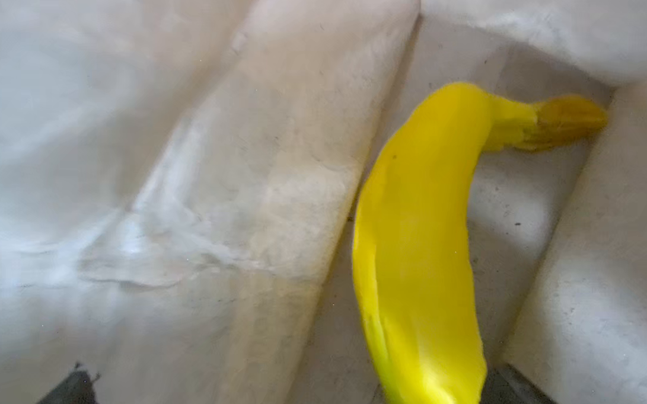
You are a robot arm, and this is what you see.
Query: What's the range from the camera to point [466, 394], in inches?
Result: Maybe 5.9 inches.
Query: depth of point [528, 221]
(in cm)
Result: Roughly 22.6 centimeters from the viewpoint.
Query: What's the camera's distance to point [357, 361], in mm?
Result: About 239 millimeters.
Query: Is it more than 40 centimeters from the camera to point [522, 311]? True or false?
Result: False.
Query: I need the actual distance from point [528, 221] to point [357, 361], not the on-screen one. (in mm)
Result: Somewhere around 118 millimeters.
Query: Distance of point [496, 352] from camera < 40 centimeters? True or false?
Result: True.
